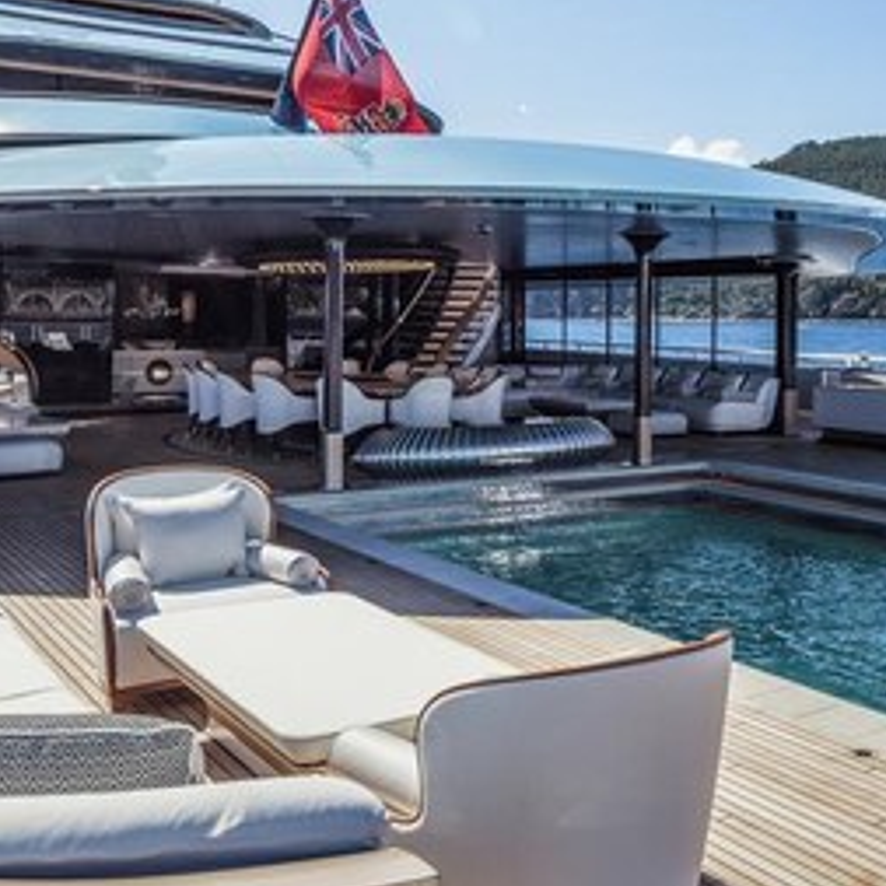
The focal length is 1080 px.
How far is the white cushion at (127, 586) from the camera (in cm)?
450.0
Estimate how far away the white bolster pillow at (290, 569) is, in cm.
503.5
